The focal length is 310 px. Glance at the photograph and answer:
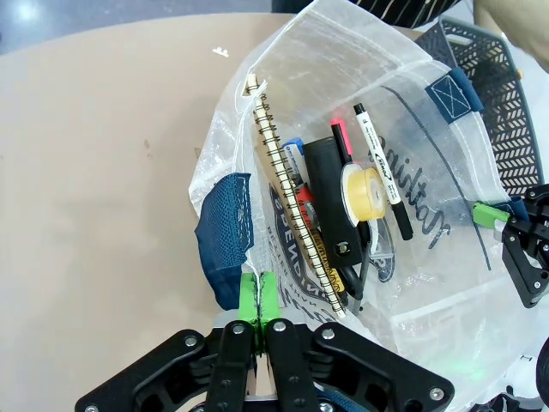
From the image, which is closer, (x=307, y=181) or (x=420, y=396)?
(x=420, y=396)

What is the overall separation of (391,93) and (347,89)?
0.125ft

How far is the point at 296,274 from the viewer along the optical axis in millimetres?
259

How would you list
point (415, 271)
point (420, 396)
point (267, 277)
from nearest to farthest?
point (420, 396), point (267, 277), point (415, 271)

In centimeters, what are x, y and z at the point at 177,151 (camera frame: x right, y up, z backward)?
(-11.0, 6.7, -33.7)

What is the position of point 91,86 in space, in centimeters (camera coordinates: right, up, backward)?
(-21.8, 14.8, -30.5)

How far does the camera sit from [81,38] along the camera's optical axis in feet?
0.984

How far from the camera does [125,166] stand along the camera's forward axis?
0.317 meters

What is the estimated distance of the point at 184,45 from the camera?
13.56 inches

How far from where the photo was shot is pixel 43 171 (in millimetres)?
284

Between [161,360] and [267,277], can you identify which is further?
[267,277]

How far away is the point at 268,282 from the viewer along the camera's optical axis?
13.8 centimetres

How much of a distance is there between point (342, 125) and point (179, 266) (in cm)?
22.6

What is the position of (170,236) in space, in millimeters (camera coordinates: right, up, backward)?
(-115, -29, -330)

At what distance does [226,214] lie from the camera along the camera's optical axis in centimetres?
14.4

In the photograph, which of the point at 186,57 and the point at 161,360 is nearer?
the point at 161,360

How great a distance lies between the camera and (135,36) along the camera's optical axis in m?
0.324

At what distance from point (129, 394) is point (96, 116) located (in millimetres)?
329

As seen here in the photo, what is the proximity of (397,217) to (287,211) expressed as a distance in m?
0.115

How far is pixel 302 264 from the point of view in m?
0.261

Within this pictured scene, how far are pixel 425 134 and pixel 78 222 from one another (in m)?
0.363

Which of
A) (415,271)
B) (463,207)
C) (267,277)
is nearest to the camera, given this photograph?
(267,277)

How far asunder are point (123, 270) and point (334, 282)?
223 mm
